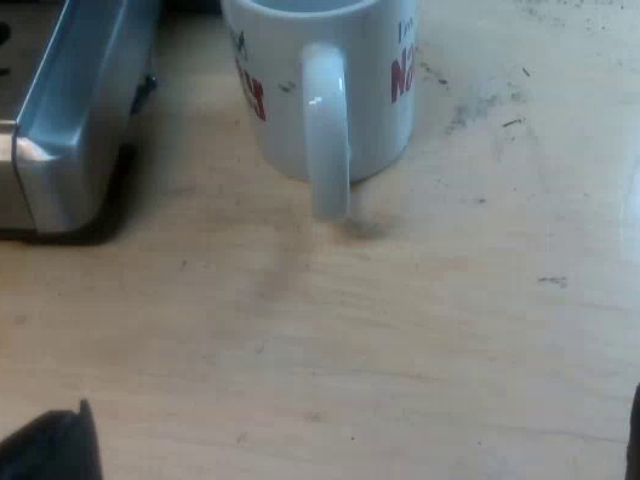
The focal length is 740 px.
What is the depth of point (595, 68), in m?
0.386
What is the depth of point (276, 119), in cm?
32.3
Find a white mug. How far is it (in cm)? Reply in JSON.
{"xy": [325, 66], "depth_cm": 27.6}
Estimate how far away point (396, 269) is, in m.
0.328
